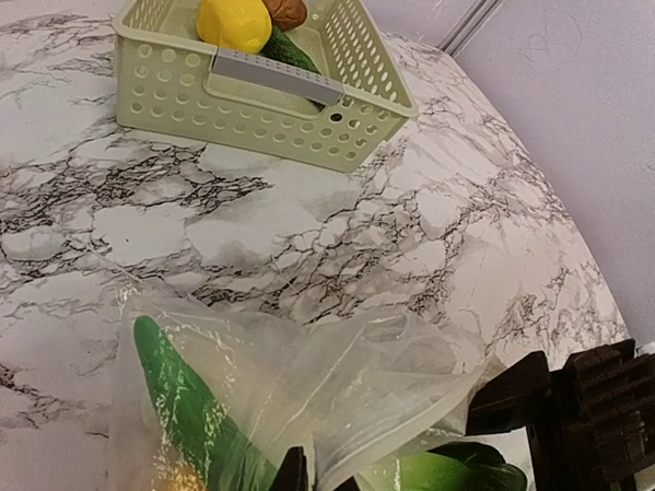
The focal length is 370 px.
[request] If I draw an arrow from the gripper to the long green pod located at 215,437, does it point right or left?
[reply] Left
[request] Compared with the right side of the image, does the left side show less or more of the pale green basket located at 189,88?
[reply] More
